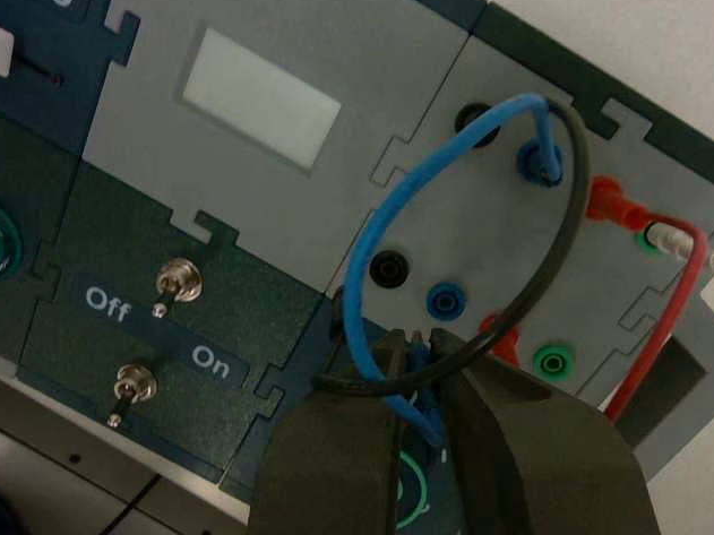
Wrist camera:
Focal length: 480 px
Q: Where the red plug at <617, 206> currently is, that's where the green socket at <552, 359> should go; what's the move in the camera's left/right, up/down and forward/back directions? Give it in cm.
A: right: 0.4 cm, then up: 5.1 cm, then back: 4.3 cm
Q: Please state how far the black socket at <388, 269> has to travel left/right, up/down and forward/back, in directions relative to the camera, to get to the green socket at <552, 359>. Give it in cm.
A: right: 6.0 cm, then down: 3.3 cm, then forward: 0.5 cm
Q: Is the width of the open blue socket at <445, 301> smaller than 2.9 cm? Yes or no?
A: yes
Q: In the wrist camera's frame, what's the left/right, up/down and forward/back translation from the open blue socket at <445, 301> to the red plug at <617, 206>? Give it in cm.
A: right: 4.3 cm, then up: 3.0 cm, then back: 4.0 cm
